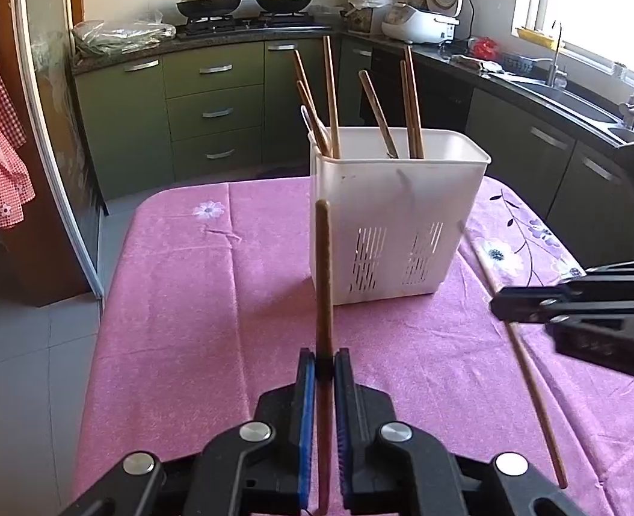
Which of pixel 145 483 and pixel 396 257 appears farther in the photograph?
pixel 396 257

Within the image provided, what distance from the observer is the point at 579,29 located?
3.557ft

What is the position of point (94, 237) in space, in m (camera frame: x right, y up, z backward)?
(-0.965, 0.095, -1.397)

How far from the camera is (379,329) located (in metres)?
0.340

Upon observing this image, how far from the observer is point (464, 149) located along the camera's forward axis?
30.8 centimetres

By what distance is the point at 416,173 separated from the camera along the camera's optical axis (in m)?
0.267

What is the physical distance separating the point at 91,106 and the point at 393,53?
4.291 feet

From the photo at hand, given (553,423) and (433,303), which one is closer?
(553,423)

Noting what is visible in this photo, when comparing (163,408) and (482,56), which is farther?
(482,56)

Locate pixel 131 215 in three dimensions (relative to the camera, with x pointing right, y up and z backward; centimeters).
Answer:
(-93.8, 21.8, -170.1)

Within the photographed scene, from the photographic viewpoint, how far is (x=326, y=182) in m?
0.263

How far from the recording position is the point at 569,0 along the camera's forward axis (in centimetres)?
105.4

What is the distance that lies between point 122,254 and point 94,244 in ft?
3.987

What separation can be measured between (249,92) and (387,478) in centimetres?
180.5

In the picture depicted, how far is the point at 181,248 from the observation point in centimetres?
41.6

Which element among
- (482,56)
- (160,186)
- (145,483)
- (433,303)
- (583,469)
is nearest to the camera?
(145,483)

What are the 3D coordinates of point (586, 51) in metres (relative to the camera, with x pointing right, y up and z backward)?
(1.152, 0.903, -1.088)

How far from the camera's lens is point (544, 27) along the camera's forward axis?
48.55 inches

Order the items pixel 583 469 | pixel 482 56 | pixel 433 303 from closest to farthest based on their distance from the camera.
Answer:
pixel 583 469 → pixel 433 303 → pixel 482 56

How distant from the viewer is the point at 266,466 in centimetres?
7.2

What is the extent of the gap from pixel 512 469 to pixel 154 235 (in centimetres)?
45.3

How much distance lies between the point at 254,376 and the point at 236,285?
0.110m

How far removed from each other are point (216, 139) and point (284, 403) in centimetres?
181.5
